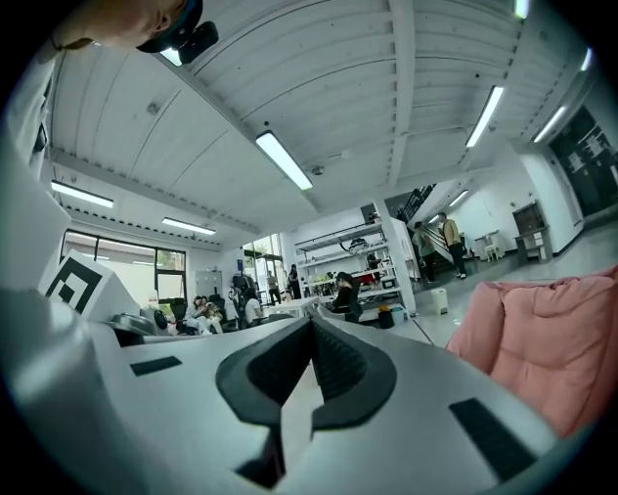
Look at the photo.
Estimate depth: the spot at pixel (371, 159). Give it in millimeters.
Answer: 2280 millimeters
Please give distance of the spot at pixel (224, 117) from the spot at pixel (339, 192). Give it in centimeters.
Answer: 255 centimeters
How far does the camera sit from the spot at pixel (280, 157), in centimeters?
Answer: 157 centimeters
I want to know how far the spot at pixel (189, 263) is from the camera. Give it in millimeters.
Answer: 3551 millimeters
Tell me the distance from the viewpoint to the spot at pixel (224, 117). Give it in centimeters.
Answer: 111 centimeters
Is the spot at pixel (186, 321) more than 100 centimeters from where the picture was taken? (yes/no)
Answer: Yes
